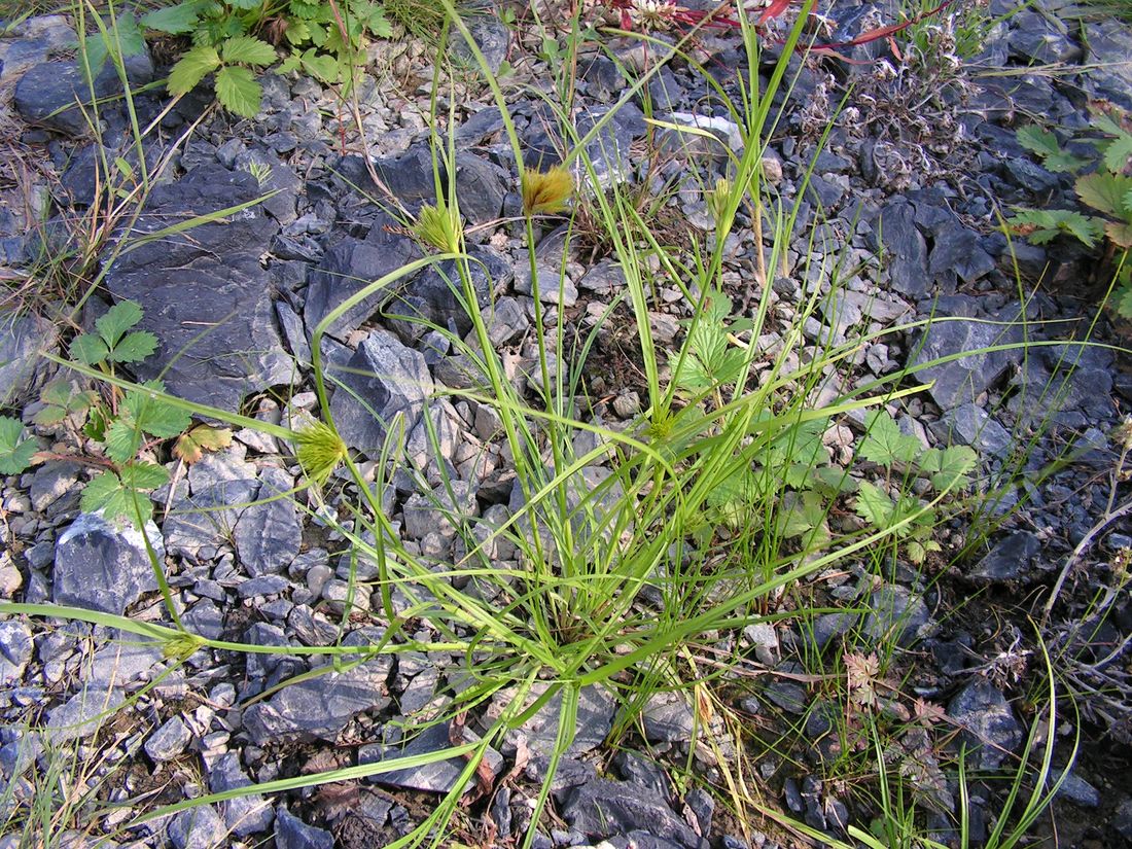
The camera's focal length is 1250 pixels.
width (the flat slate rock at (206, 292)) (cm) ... 7.0
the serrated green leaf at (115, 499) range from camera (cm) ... 48.9
